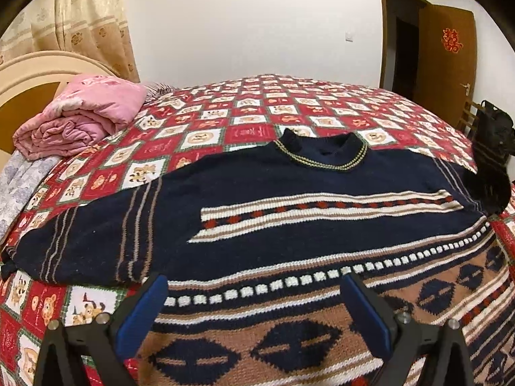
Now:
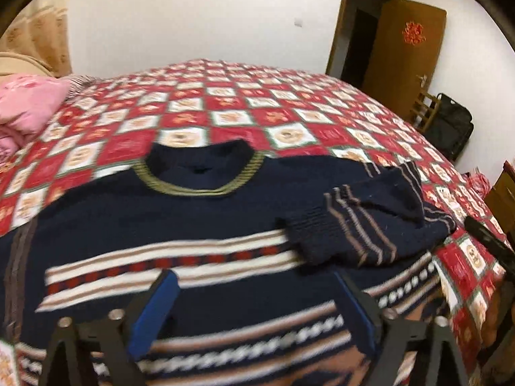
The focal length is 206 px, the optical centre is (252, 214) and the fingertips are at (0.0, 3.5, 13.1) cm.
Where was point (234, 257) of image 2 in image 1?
[368, 206]
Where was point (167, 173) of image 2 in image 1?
[301, 152]
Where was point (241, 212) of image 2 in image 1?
[364, 180]
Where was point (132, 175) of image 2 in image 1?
[273, 150]
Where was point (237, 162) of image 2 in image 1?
[351, 149]
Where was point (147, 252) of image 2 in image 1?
[306, 198]
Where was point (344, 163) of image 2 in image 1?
[420, 156]
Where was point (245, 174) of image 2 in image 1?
[359, 158]
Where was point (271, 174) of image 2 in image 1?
[375, 159]
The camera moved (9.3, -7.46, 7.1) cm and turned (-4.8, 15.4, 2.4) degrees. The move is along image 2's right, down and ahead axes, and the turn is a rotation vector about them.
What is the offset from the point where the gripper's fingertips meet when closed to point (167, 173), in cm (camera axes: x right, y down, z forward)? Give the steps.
Same point in image 1: (301, 152)
Lens distortion: too large to triangulate
Depth by eye ≈ 23.2 cm
Right of the camera ≈ -10.4 cm
Down from the camera ≈ -5.0 cm
From the fingertips = (right, down, depth) − fingertips = (-10.4, -5.0, 23.2) − (0.0, 3.5, 13.1) = (-10.4, -8.5, 10.1) cm
Is that point where the fingertips would close? no
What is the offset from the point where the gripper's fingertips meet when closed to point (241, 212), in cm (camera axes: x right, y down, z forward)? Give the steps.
Same point in image 1: (364, 180)
Lens distortion: too large to triangulate
Depth by eye ≈ 21.5 cm
Right of the camera = (x − centre x) × depth / focal length = (241 − 252) × 21.5 / 206 = -1.1 cm
Down from the camera = (y − centre y) × depth / focal length = (212 − 214) × 21.5 / 206 = -0.2 cm
From the fingertips = (right, down, depth) − fingertips = (-1.1, -0.2, 21.5) − (0.0, 3.5, 13.1) = (-1.1, -3.7, 8.4) cm
Is that point where the fingertips would close? no
